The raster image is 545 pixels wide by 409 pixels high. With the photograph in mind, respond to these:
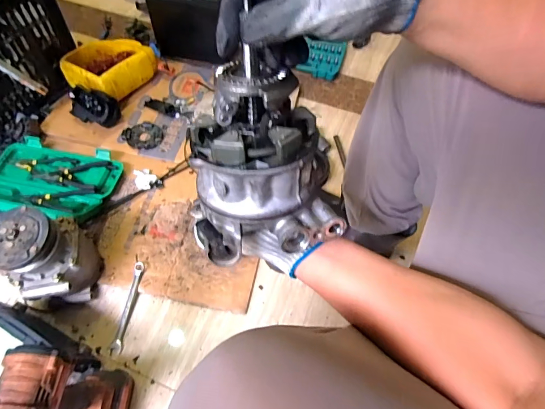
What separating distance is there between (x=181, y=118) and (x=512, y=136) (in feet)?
2.67

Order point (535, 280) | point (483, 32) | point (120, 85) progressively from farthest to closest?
point (120, 85), point (535, 280), point (483, 32)

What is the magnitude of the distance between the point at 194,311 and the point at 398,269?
49.3cm

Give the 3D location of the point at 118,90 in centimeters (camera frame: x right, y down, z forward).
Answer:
(-40.8, -30.1, 94.7)

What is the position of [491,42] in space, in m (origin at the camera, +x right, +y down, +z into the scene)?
(0.177, -0.131, 0.291)

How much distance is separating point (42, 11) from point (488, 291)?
1125 millimetres

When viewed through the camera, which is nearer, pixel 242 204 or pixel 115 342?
pixel 242 204

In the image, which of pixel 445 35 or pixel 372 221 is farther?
pixel 372 221

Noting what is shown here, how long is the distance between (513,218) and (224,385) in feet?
1.04

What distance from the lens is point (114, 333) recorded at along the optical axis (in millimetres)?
705

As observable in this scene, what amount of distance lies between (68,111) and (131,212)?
0.38 m

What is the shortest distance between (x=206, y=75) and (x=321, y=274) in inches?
36.41

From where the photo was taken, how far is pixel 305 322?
0.70 metres

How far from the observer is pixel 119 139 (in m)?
0.92

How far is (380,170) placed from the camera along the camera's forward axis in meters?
0.52

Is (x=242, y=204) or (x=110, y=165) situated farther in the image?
(x=110, y=165)

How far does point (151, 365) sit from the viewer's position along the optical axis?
2.169 feet

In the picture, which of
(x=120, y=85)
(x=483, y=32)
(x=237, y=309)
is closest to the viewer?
(x=483, y=32)

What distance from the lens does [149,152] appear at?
91.6 cm

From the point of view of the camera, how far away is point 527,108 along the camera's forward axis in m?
0.35

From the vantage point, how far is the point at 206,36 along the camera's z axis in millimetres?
1201

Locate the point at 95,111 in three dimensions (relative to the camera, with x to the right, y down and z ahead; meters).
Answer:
(-0.442, -0.231, 0.894)

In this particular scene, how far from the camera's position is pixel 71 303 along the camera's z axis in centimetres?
71.4
